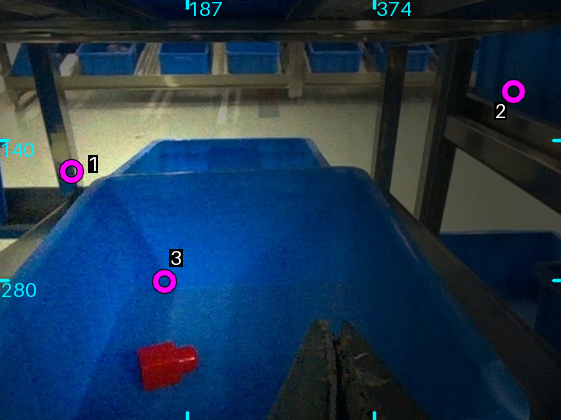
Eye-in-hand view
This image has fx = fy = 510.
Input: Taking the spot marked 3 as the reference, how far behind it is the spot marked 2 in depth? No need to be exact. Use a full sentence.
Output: The camera's distance to the spot marked 2 is greater than its distance to the spot marked 3 by 244 mm.
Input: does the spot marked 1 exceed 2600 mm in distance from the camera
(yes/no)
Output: No.
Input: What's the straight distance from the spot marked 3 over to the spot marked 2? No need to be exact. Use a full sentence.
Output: Going straight from the spot marked 3 to the spot marked 2 covers 701 mm.
